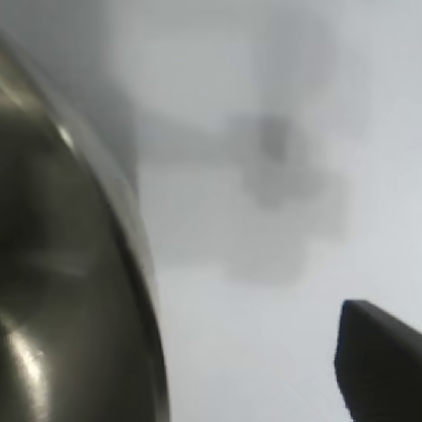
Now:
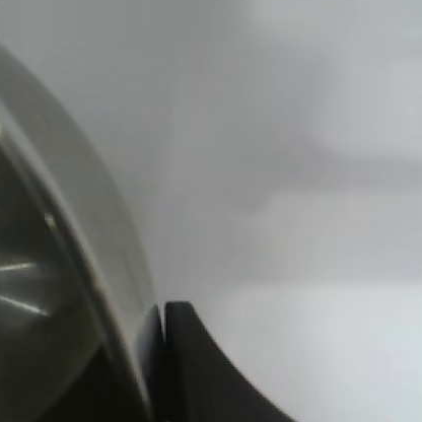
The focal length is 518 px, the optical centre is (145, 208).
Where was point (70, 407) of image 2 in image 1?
on the gripper
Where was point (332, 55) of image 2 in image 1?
[106, 77]
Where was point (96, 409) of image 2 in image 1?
on the gripper
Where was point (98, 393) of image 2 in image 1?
on the gripper
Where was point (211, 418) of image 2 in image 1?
on the gripper
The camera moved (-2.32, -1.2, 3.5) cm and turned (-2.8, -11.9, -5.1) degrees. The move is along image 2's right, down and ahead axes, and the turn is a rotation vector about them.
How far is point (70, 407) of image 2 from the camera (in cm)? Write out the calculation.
In image 1: it moves with the camera, so can't triangulate
Estimated depth ~ 7.7 cm
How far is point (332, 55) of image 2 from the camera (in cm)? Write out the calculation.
In image 1: (106, 77)
Lens distortion: small
Corrected for the turn = (106, 77) rotated by (2.8, 11.9, 5.1) degrees = (227, 50)
Parallax in x = 227 - 332 = -105 px
Pixels from centre = 227 - 145 = 82 px
Depth = (focal length * move right - pixels from centre * move ahead) / parallax = (518 * (-2.32) - 82 * 3.5) / (-105) = (-1201.76 - 287) / (-105) = -1488.76 / (-105) = 14.2 cm
